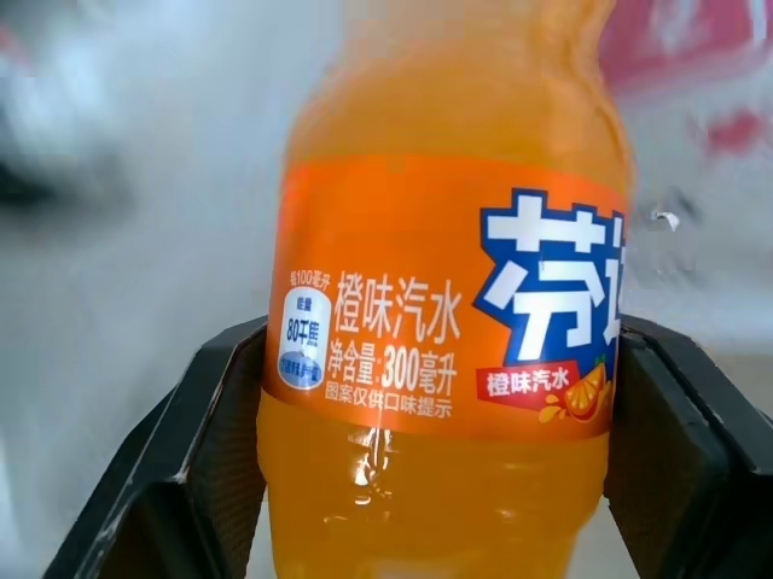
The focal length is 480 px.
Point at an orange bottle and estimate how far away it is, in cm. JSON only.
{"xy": [436, 413], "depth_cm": 6.2}
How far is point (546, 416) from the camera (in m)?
0.064
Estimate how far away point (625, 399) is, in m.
0.075
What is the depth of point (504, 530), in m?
0.065
